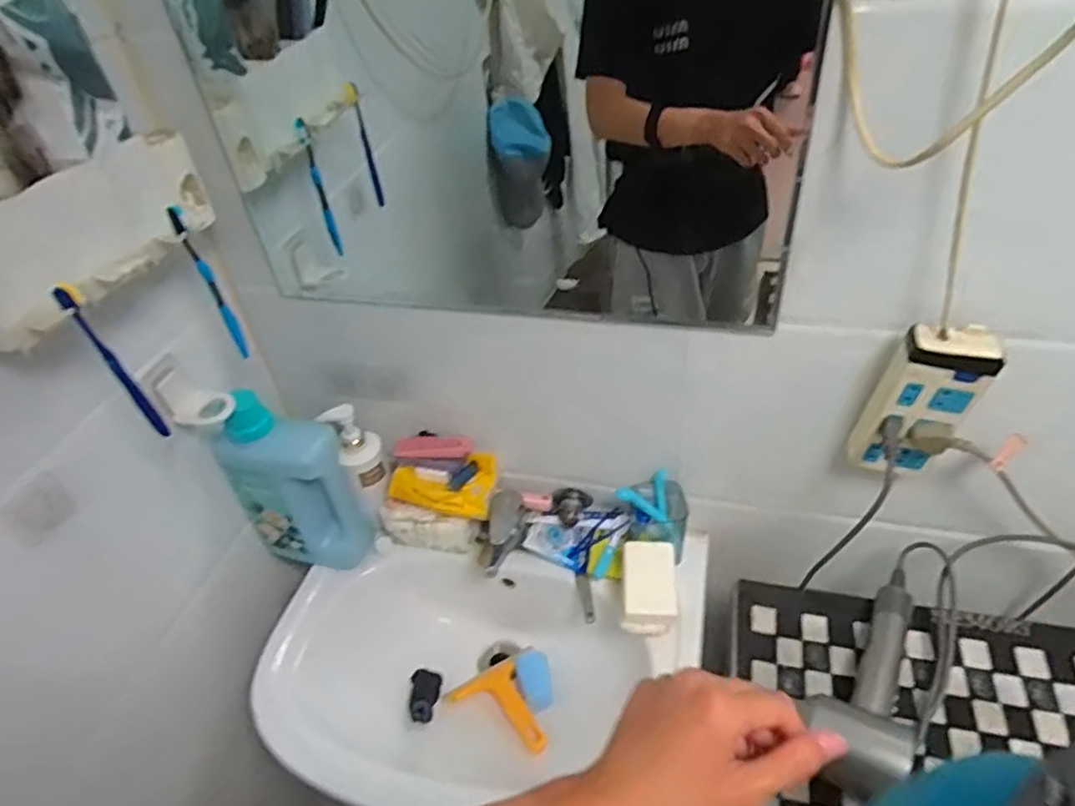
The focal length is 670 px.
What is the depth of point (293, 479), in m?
0.89
